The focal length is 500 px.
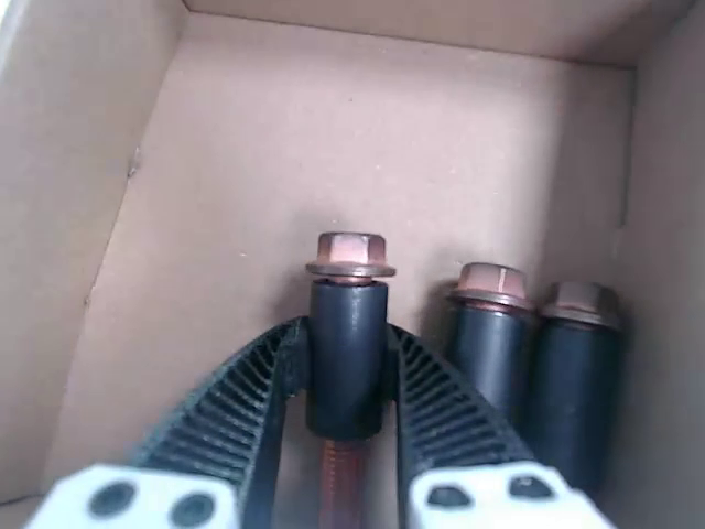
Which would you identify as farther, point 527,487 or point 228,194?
point 228,194

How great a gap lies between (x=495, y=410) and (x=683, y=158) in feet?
0.32

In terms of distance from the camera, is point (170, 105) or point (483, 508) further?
point (170, 105)

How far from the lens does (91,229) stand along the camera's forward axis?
0.541 ft

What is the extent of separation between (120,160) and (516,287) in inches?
5.39

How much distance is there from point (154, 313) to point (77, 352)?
0.03 metres

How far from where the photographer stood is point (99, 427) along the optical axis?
0.530 feet

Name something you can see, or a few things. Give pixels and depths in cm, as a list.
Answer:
- sleeved bolt (346, 375): 12.4 cm

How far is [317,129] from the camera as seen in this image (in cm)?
17.8

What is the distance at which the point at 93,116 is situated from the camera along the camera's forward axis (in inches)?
6.07

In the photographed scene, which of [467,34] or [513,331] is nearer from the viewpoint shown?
[513,331]

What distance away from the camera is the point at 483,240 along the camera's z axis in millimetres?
165

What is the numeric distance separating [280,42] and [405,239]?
0.09 meters

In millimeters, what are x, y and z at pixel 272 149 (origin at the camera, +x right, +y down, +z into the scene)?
(-32, -41, 177)

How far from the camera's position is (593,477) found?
0.443ft

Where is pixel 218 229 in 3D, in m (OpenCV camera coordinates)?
(-0.050, -0.012, 0.173)

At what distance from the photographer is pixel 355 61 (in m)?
0.18

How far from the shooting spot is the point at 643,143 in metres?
0.16
